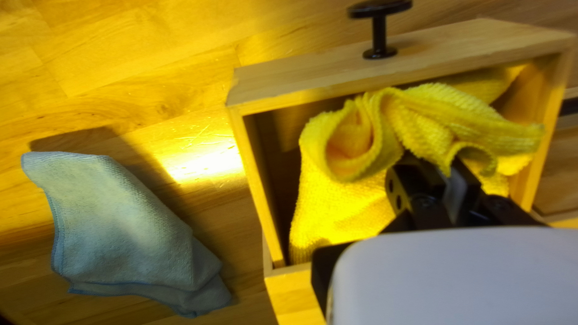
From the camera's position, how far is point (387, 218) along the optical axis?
0.159m

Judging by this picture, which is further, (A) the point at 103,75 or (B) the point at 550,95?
(A) the point at 103,75

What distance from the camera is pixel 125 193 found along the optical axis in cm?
29.1

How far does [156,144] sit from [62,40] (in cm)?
10.9

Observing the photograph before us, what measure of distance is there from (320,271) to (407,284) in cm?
3.3

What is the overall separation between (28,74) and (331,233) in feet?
0.914

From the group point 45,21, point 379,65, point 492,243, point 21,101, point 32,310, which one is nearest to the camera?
point 492,243

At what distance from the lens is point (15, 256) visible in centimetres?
36.1

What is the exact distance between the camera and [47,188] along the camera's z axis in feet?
0.982

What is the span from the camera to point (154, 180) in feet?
1.075

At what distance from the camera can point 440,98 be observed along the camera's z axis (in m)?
0.124

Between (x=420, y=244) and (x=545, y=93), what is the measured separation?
0.412 feet

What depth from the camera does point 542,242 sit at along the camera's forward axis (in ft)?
0.242

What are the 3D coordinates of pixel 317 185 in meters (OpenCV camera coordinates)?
(0.014, 0.009, 0.154)

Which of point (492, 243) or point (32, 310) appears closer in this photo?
point (492, 243)

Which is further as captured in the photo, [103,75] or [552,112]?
[103,75]

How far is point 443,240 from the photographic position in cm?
7.5

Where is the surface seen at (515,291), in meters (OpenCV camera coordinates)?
(0.045, 0.025, 0.063)

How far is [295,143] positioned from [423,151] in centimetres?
7.8

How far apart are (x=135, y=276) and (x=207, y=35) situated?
0.262 metres

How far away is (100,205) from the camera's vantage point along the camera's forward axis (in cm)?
30.0

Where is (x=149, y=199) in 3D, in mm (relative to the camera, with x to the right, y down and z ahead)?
(-136, 32, 309)

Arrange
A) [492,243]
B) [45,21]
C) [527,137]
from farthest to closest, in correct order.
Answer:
[45,21] → [527,137] → [492,243]
